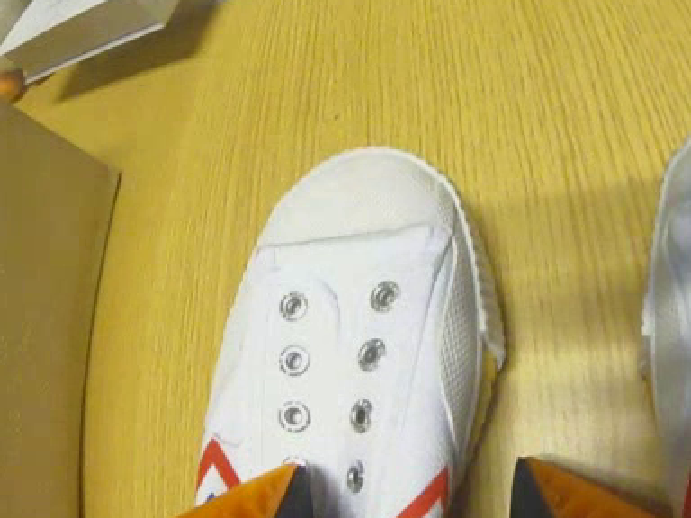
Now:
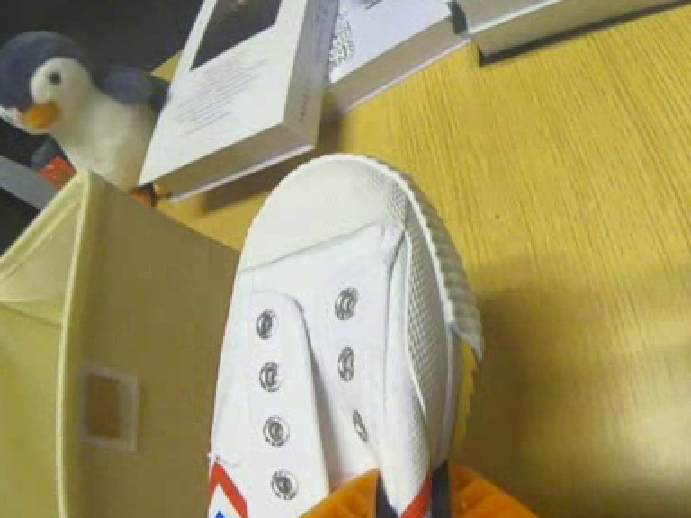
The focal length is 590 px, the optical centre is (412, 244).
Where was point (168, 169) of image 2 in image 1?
[19, 43]
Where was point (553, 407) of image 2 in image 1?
hidden
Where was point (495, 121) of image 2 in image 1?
[368, 14]
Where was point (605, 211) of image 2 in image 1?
[465, 120]
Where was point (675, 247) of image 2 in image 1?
[546, 172]
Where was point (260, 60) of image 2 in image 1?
out of view
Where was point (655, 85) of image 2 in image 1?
out of view
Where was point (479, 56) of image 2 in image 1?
out of view
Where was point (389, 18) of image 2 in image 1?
out of view
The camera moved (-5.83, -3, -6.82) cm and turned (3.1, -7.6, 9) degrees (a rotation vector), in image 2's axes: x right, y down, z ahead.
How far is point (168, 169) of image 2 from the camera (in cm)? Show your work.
Match in image 1: (19, 43)
Lens distortion: too large to triangulate
Estimated depth ≈ 42.8 cm
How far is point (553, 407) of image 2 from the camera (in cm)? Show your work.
Match in image 1: hidden, so can't triangulate
Estimated depth ≈ 27.9 cm
